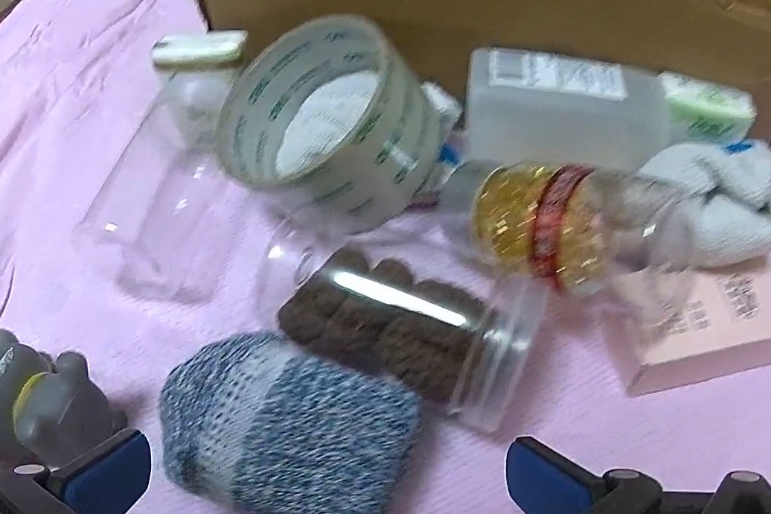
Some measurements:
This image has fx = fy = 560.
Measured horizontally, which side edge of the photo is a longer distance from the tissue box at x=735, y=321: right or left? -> left
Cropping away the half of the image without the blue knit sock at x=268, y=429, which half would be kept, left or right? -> left
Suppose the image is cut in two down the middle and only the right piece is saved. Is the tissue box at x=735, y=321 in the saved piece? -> yes
